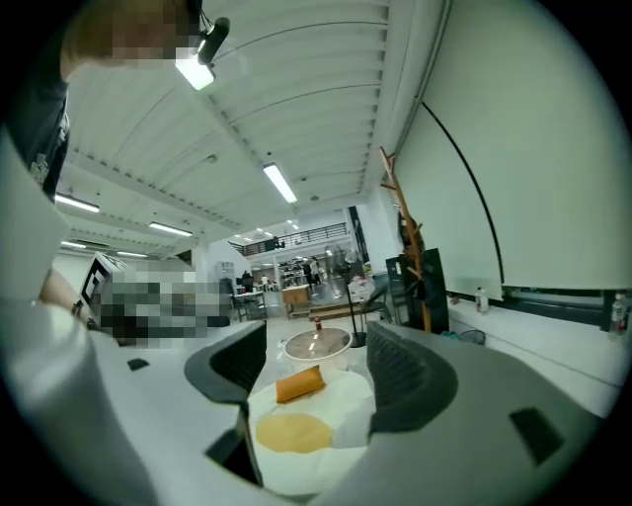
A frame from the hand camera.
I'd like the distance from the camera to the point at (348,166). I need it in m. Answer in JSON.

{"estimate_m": 2.61}

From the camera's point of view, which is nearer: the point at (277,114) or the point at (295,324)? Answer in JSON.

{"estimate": "point at (277,114)"}

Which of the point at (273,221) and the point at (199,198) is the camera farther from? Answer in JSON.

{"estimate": "point at (273,221)"}

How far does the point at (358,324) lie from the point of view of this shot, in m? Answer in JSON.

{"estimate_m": 2.40}

